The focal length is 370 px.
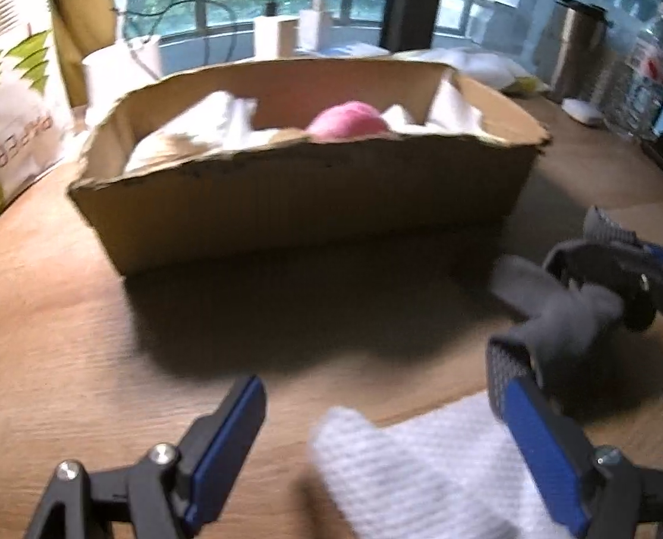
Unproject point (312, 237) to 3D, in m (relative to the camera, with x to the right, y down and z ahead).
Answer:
(-0.011, -0.017, 0.199)

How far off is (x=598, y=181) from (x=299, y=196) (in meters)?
0.304

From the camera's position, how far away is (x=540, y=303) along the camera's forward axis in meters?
0.150

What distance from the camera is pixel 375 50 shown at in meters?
0.417

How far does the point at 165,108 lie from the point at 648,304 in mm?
328

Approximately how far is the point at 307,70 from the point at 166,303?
0.612 feet

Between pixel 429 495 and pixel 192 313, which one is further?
pixel 192 313

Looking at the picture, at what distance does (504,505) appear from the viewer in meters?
0.107

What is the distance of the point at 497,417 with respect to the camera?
5.22 inches

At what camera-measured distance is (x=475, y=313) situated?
178mm

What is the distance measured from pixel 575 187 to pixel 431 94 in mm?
154

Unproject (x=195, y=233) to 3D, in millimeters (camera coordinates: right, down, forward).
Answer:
(-68, -18, 173)

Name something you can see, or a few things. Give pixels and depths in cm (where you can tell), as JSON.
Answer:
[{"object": "bench", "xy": [57, 319]}, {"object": "white cloth", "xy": [444, 510], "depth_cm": 10.3}]

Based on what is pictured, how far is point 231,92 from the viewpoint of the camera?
237mm

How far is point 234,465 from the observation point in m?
0.087

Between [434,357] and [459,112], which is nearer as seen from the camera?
[434,357]

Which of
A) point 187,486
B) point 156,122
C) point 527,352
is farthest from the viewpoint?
point 156,122

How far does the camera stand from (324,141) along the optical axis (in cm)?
14.7
